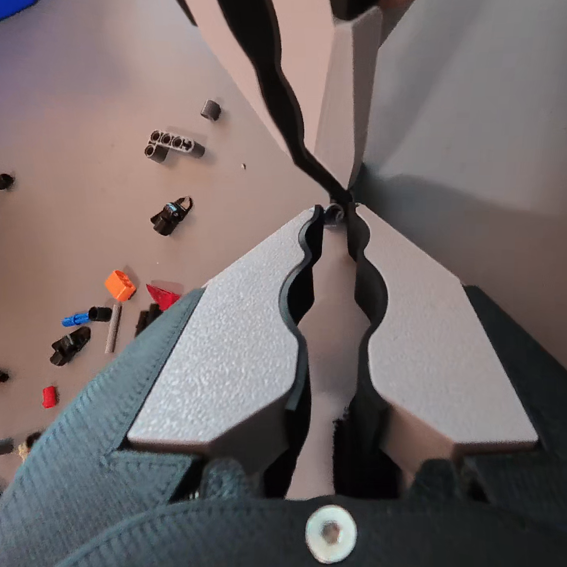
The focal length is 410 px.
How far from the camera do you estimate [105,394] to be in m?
0.077

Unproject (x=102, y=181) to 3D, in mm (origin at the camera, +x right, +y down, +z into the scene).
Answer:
(-99, -60, 240)

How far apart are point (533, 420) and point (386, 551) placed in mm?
33

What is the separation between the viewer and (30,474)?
0.219ft

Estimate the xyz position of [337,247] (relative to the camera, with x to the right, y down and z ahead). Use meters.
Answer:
(0.023, -0.016, 0.166)

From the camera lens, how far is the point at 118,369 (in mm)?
81

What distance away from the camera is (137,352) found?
0.276ft

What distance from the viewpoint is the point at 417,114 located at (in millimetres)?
155

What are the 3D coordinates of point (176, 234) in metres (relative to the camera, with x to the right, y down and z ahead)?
(-0.051, -0.026, 0.208)

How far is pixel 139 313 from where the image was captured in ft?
0.699

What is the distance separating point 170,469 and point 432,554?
1.48 inches

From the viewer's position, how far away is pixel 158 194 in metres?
0.219

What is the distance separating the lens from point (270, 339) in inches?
3.27

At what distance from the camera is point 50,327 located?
242 millimetres
